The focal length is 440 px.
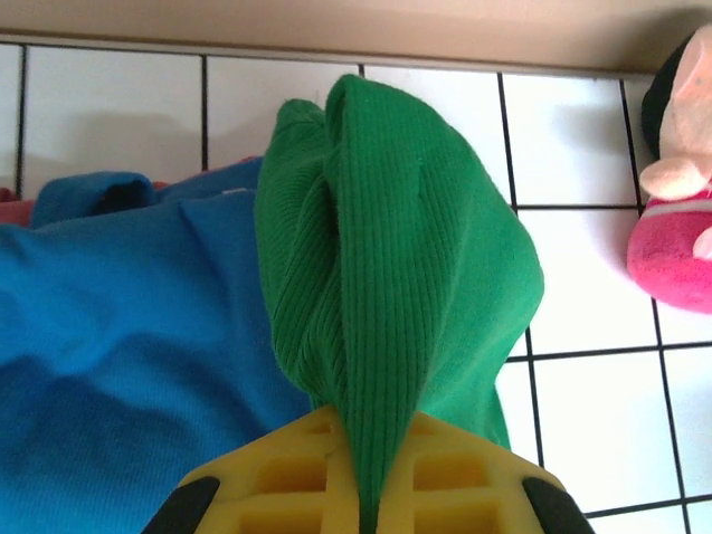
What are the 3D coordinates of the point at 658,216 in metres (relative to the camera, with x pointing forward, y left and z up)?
(0.273, -0.188, 0.032)

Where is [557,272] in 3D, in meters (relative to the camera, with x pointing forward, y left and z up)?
(0.296, -0.135, -0.003)

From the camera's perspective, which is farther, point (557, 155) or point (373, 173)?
point (557, 155)

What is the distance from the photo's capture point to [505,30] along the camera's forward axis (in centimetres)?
28.3

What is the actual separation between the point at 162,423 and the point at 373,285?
14.8 centimetres

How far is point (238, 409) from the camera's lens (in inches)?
7.40

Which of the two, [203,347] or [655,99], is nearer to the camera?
[203,347]

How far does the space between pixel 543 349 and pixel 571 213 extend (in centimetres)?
9.6

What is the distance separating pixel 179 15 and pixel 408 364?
0.268m

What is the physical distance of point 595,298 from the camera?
0.981 feet

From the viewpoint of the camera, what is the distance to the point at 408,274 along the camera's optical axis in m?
0.076

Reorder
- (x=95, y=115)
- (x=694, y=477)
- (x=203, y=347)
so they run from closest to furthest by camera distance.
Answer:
(x=203, y=347), (x=95, y=115), (x=694, y=477)

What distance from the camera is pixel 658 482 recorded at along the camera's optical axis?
28.9 cm

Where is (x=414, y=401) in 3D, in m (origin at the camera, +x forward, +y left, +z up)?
(0.069, -0.009, -0.021)

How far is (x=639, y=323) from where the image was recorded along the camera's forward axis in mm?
303

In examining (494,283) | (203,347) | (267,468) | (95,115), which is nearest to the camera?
(267,468)

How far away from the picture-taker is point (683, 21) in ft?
0.941

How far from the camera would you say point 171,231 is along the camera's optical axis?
19.0cm

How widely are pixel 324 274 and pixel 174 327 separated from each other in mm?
123

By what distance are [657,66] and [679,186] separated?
13.1 cm

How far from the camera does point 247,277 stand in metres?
0.194

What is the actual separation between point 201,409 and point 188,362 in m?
0.021

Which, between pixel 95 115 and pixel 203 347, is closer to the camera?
pixel 203 347
